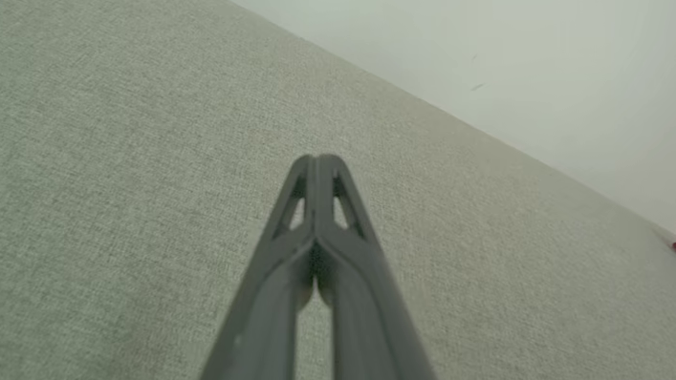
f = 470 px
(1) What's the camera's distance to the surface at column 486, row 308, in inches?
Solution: About 9.9 in.
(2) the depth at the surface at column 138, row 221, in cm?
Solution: Looks like 17.8 cm.
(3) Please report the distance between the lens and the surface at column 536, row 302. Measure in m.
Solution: The surface at column 536, row 302 sits about 0.279 m away.
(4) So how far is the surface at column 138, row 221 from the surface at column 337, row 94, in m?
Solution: Estimated: 0.195 m.
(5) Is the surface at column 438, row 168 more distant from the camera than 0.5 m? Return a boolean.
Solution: False
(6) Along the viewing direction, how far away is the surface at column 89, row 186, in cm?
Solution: I'd say 17.6 cm.
